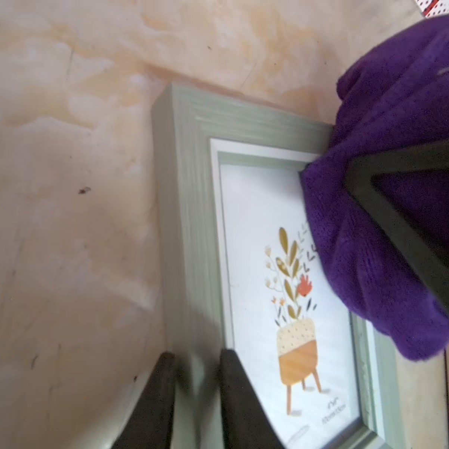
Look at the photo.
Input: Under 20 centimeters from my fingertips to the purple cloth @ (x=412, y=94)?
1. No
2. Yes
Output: 2. Yes
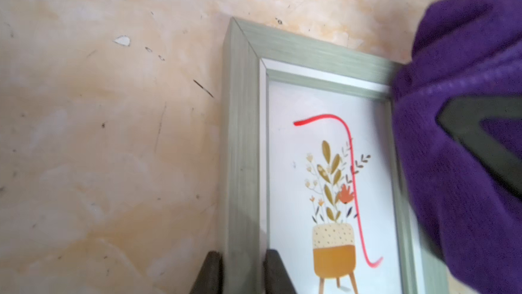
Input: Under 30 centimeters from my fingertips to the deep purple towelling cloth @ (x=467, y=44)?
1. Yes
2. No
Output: 1. Yes
